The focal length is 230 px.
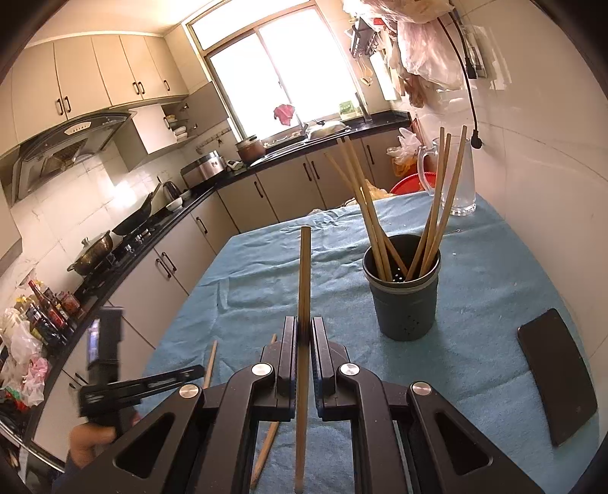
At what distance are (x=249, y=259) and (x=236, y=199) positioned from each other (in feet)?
4.066

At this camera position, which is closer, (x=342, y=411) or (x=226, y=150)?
(x=342, y=411)

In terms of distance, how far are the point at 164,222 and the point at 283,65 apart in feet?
5.266

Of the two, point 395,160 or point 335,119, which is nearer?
point 395,160

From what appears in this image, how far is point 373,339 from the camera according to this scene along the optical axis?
0.267 meters

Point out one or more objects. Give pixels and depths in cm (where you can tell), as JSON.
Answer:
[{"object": "black phone", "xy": [554, 376]}, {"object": "glass jug", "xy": [461, 178]}, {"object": "dark grey holder", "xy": [404, 308], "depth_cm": 21.0}]

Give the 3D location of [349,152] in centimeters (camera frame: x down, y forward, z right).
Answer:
(-11.9, 22.7, 5.3)

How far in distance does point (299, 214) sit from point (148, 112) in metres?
1.483

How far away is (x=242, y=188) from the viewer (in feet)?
5.186

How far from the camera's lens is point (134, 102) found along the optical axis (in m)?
1.030

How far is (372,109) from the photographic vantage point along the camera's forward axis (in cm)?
148.0

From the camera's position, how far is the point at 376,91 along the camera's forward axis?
136.6 centimetres

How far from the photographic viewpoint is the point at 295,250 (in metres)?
0.499

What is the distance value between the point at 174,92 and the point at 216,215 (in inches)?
49.71

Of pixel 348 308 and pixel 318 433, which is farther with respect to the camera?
pixel 348 308

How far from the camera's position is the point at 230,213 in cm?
173.2

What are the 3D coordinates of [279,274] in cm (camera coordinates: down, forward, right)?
(2.3, 44.9, -3.8)

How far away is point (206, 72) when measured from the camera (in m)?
1.475
